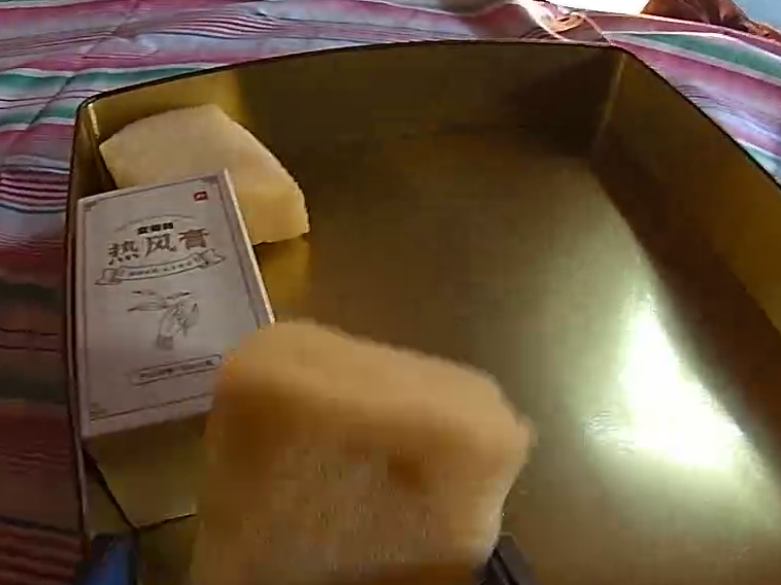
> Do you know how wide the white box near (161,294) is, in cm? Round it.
5cm
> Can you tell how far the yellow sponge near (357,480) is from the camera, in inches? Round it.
4in
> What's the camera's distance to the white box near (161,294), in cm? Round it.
16cm
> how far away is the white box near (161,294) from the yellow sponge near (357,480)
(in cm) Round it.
9cm
